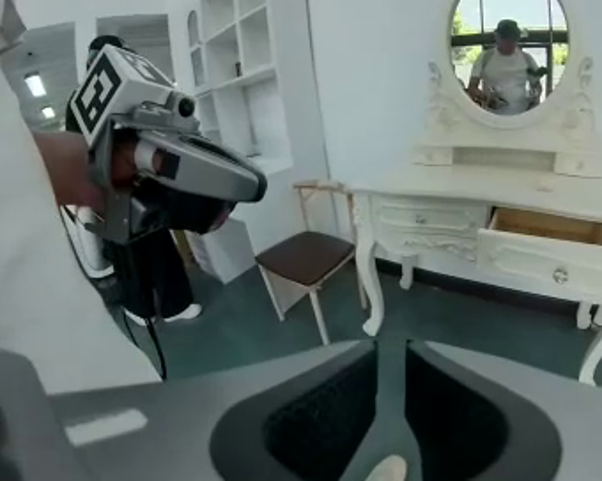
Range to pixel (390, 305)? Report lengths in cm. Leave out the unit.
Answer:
130.4
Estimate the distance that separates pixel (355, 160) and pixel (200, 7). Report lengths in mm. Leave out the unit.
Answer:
1411
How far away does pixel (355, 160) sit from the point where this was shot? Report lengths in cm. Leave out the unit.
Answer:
137.5
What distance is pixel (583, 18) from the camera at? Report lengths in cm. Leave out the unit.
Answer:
35.8
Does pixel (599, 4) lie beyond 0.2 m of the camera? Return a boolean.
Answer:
true
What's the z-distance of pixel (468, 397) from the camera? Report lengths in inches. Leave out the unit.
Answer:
2.4
